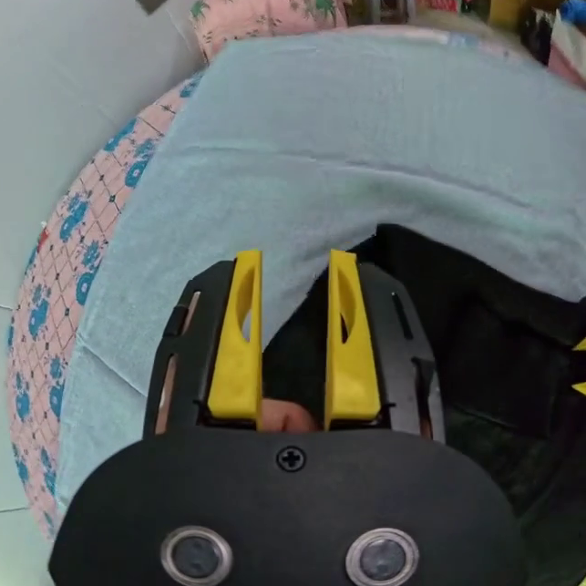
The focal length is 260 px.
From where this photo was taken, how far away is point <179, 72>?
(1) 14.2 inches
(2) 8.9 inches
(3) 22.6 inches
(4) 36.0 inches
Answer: 4
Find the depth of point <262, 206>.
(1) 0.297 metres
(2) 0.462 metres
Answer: 1
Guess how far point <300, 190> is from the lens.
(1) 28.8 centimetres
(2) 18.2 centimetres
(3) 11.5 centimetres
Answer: 1
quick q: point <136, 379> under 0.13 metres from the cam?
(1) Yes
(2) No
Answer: 2
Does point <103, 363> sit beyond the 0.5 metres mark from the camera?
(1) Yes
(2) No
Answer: 2
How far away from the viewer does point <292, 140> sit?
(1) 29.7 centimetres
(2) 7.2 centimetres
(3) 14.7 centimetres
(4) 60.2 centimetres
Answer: 1
